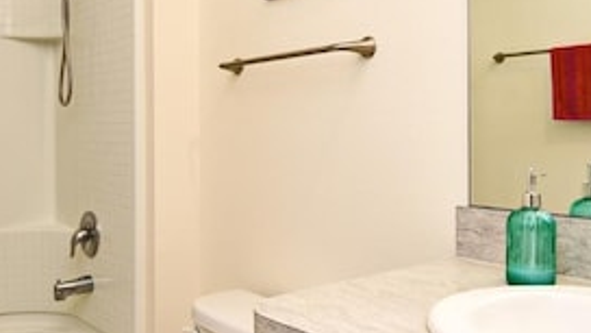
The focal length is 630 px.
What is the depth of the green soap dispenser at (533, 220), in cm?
99.0
